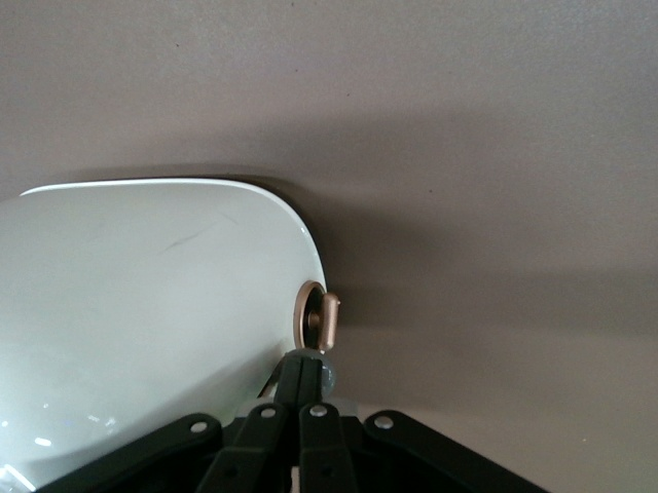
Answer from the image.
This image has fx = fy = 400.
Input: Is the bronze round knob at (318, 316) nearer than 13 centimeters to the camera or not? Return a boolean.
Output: false
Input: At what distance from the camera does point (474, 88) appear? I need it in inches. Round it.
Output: 7 inches.
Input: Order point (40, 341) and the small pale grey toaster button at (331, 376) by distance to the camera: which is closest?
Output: Point (40, 341) is nearer the lens.
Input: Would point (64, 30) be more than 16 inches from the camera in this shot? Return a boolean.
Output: false
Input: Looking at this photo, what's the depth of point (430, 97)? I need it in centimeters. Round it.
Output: About 18 centimeters from the camera.
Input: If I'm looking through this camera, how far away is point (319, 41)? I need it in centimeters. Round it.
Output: About 18 centimeters.
